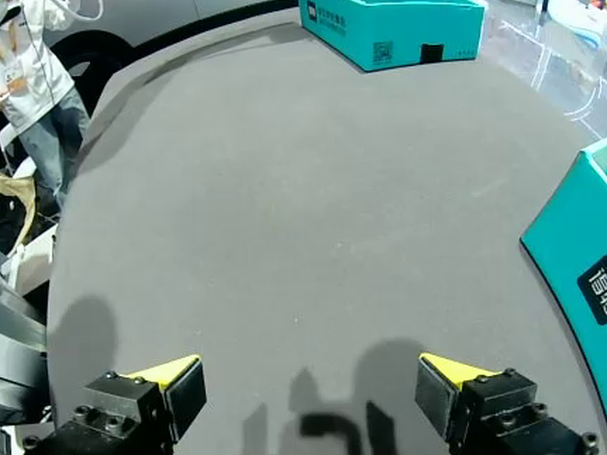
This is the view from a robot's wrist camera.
Please tell me whether the surface at (324, 10) or the surface at (127, 390) is farther from the camera.
The surface at (324, 10).
I'd like the distance from the camera to the surface at (79, 171). A rough figure will do.
0.48 m.
Identify the one closer to the camera: the surface at (409, 106) or the surface at (186, 37).
The surface at (409, 106).
Let me know the depth of the surface at (323, 97). A rough figure will do.
0.46 m.
Give the depth of the surface at (258, 97) relative to the camera. A rough figure will do.
0.49 m.
